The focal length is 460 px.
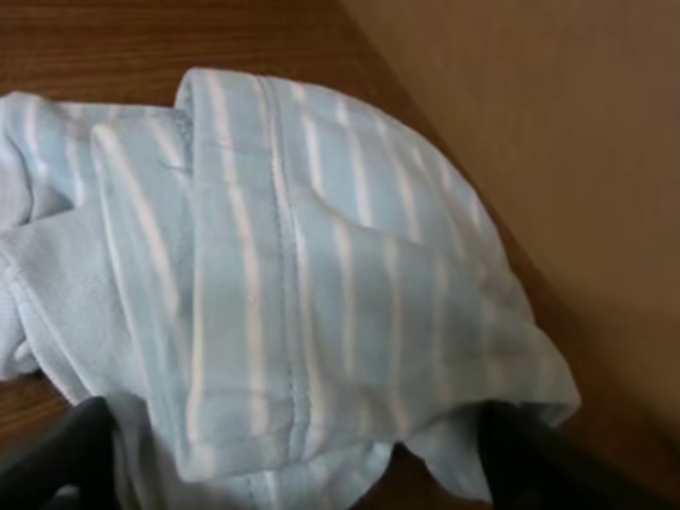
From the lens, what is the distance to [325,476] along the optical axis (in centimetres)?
8.9

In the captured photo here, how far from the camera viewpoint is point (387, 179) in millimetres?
101

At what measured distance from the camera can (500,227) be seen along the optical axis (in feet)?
0.623

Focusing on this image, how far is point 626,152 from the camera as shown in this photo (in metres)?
0.154

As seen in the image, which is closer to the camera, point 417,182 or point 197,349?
point 197,349

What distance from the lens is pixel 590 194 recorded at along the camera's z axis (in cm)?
16.6

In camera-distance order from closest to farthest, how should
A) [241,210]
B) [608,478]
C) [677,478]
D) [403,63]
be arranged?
1. [608,478]
2. [241,210]
3. [677,478]
4. [403,63]

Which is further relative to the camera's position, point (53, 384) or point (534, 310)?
point (534, 310)

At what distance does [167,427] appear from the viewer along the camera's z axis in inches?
3.25

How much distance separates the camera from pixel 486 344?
98 millimetres

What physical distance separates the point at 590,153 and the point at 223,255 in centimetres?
13.6

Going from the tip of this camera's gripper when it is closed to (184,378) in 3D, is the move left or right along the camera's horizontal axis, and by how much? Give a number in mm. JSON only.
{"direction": "left", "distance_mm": 21}

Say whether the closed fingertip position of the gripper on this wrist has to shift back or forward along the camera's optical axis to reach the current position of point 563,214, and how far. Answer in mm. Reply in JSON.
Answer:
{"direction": "forward", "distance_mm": 80}

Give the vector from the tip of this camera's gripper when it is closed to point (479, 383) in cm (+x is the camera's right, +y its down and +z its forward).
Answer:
(3.5, -0.9, 0.1)

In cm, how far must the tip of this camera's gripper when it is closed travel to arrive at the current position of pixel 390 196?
5.1

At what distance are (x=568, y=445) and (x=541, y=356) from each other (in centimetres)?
2.9

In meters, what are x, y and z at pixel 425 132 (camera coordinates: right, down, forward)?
(0.037, -0.053, 0.202)

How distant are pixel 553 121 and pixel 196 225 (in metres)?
0.139

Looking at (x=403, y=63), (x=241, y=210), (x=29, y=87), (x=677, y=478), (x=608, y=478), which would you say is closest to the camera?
(x=608, y=478)

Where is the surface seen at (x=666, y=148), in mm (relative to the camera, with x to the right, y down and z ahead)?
(99, -33, 146)

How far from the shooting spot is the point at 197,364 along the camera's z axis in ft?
0.264

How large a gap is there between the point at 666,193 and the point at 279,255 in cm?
13.0

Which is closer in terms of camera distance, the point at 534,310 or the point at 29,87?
the point at 29,87

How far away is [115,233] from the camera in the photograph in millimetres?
89

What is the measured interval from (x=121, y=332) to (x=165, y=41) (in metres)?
0.120

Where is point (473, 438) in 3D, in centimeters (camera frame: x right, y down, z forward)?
(2.8, 3.9, 9.9)

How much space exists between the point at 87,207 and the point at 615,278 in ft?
0.550
